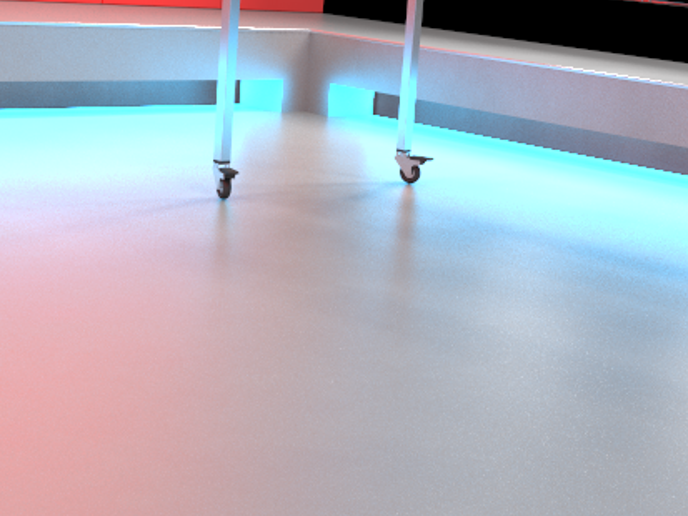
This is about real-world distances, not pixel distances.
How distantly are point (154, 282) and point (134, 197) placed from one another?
707mm

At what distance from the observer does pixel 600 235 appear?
9.47 feet

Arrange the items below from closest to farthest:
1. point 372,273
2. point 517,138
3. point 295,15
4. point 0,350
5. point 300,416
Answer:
point 300,416, point 0,350, point 372,273, point 517,138, point 295,15

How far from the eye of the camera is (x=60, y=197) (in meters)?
2.87

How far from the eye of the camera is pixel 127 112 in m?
4.22

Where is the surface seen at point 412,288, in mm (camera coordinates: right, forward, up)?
(108, 2321, -48)

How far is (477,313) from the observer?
2188 mm

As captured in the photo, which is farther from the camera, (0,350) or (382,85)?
(382,85)

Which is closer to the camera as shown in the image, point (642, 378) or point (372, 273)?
point (642, 378)

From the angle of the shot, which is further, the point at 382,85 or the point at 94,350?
the point at 382,85

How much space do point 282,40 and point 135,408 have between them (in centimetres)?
290

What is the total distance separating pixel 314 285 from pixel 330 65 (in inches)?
89.1

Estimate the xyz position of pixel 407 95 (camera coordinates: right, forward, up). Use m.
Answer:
(0.14, 3.30, 0.36)

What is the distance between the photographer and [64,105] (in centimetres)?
421

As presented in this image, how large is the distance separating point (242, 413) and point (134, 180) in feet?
4.99

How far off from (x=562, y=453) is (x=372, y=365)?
36 centimetres

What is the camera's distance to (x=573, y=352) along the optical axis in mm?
2012

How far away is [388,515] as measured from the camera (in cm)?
140

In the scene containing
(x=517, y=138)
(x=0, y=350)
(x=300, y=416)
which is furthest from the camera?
(x=517, y=138)

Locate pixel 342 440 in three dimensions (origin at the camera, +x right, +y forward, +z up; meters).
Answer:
(0.00, 1.60, -0.20)

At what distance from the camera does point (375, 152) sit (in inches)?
150

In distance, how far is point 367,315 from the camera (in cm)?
214

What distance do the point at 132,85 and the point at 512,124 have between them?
3.63ft
